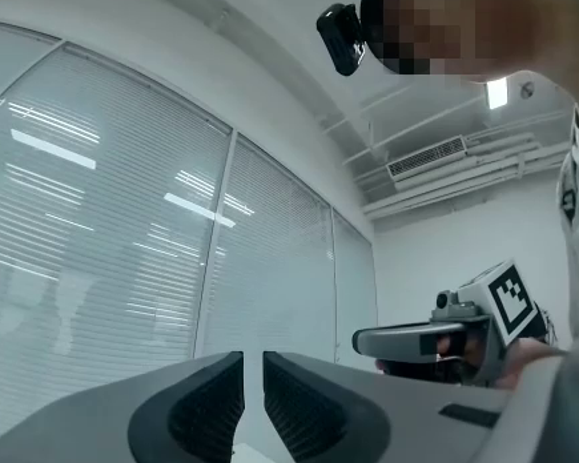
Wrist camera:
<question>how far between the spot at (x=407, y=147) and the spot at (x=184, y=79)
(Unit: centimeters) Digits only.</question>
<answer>215.1</answer>
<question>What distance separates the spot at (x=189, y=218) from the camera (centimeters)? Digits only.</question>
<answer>68.6</answer>
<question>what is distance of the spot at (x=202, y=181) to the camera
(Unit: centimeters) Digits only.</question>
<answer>77.7</answer>
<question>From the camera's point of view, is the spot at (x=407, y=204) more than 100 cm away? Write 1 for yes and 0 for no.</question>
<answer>1</answer>
